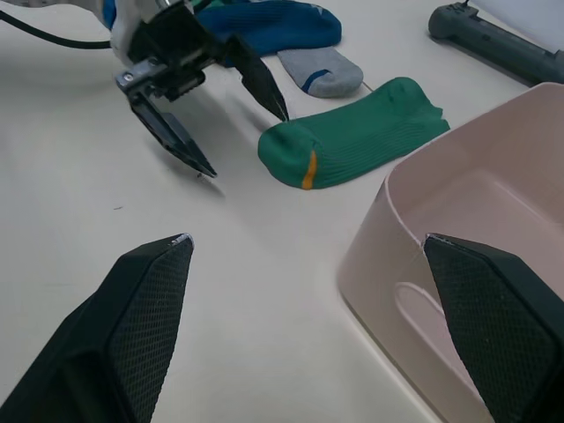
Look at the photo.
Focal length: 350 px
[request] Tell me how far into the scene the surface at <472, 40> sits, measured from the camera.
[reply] Around 48.0 cm.
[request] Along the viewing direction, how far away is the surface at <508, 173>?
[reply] Around 32.0 cm.
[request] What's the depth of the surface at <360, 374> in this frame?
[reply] Around 20.1 cm.
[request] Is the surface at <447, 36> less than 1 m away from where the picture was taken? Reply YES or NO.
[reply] YES.
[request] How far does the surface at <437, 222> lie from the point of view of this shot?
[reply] Around 28.4 cm.
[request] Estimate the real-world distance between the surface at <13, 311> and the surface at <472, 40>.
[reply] Around 58.6 cm.
